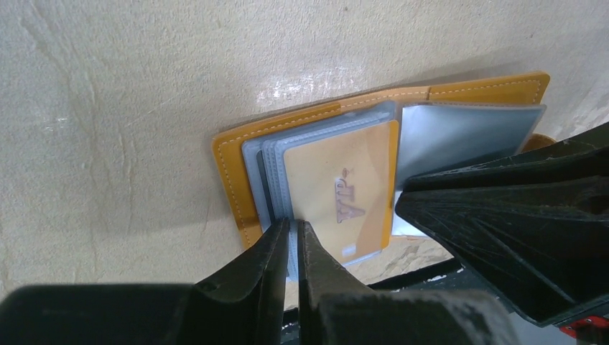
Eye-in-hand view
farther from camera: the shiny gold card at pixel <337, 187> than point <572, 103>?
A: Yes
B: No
B
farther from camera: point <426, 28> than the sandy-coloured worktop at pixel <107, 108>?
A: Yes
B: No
A
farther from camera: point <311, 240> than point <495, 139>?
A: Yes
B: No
B
